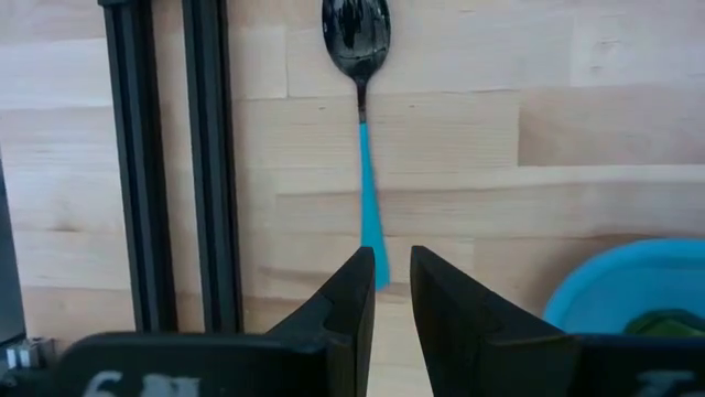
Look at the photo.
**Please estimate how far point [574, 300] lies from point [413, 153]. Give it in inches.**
Approximately 5.3 in.

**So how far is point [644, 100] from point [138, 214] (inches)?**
Somewhere around 13.0 in.

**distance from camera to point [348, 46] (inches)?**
Somewhere near 8.5 in.

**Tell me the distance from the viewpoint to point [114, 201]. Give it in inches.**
Roughly 10.3 in from the viewpoint.

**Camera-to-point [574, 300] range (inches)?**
It's roughly 8.6 in from the lens.

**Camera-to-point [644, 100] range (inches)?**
That's 8.2 in.

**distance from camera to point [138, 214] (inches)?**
Somewhere near 9.6 in.

